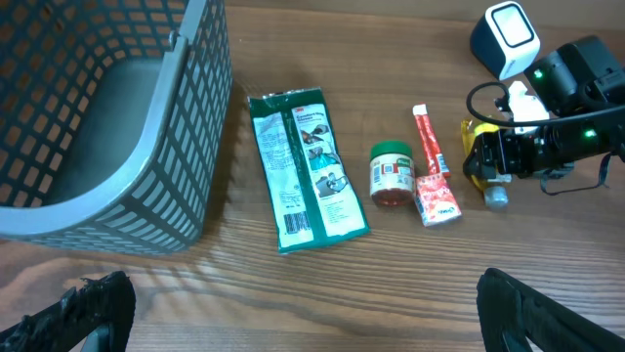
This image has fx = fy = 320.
range to the teal packet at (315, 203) from gripper tips = 393 mm
the barcode at (296, 220) offset from the fingertips along pointing direction = 327 mm
the barcode at (296, 220) side relative to gripper (left/right) = left
